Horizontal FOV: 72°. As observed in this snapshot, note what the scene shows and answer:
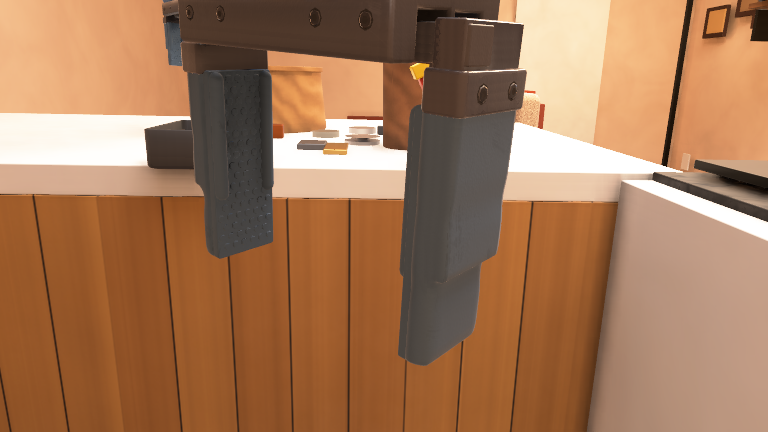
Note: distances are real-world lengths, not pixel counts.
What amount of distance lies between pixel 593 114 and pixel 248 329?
14.112 feet

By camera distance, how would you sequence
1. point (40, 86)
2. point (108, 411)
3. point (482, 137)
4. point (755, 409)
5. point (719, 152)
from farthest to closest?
point (719, 152) > point (40, 86) > point (108, 411) > point (755, 409) > point (482, 137)

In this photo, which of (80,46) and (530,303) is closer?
(530,303)

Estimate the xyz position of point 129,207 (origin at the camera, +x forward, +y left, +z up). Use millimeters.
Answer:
(679, 326, 11)

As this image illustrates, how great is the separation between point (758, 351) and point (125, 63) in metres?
3.445

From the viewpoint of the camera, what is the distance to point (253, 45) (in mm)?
156

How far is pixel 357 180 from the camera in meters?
0.681

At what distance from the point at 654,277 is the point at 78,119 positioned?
4.121ft

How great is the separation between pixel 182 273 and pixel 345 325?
0.751 ft

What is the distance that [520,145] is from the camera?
0.950 m

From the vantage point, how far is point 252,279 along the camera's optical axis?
0.710 metres

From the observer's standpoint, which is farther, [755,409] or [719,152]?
[719,152]

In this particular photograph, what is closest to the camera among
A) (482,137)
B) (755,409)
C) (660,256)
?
(482,137)

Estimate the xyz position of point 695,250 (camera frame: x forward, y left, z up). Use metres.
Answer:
(0.538, -0.316, -0.035)

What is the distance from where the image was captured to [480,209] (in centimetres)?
14.6

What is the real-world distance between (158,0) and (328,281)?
11.982 feet

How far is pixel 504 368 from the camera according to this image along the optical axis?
758 mm

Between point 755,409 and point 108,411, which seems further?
point 108,411

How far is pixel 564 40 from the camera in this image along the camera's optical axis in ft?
14.017

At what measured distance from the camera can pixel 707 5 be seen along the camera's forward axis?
4.142m

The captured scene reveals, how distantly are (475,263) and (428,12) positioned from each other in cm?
7.0

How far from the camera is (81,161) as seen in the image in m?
0.683

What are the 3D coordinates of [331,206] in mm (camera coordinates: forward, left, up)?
(688, 68, 12)
